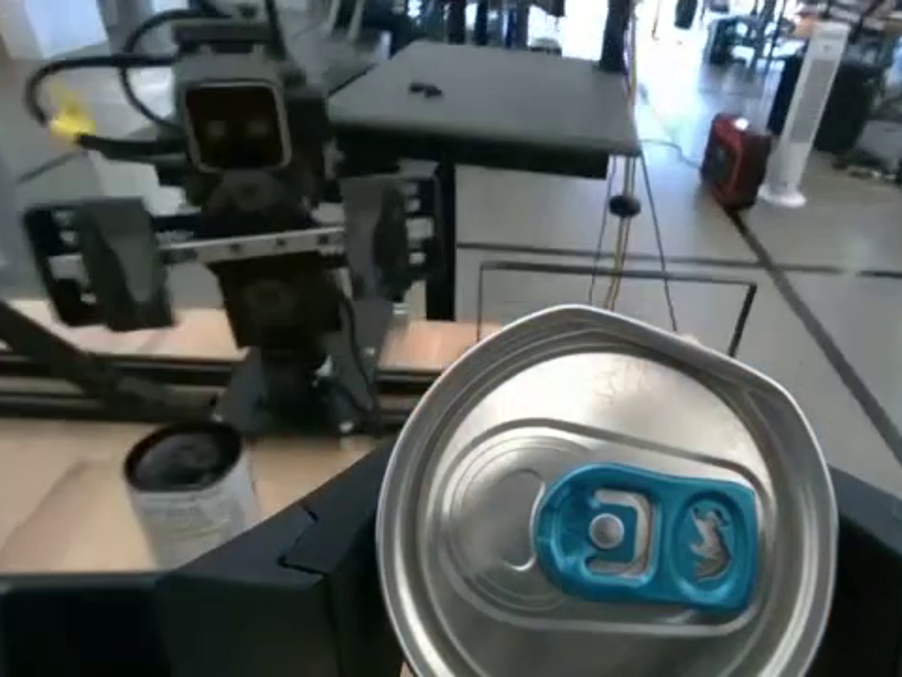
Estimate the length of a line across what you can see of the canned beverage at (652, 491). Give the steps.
True span ≈ 5.2 cm
Edges: (382, 491), (831, 491)
Span in pixels = 831 - 382 = 449 px
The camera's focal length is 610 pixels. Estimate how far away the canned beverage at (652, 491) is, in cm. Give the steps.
Distance from the camera = focal length * true span / span in pixels = 610 * 5.2 / 449 = 7.1 cm
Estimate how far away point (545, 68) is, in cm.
117.6
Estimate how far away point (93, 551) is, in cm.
42.4
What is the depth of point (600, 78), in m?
1.139
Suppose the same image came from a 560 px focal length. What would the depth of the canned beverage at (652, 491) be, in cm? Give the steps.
Distance from the camera = focal length * true span / span in pixels = 560 * 5.2 / 449 = 6.5 cm
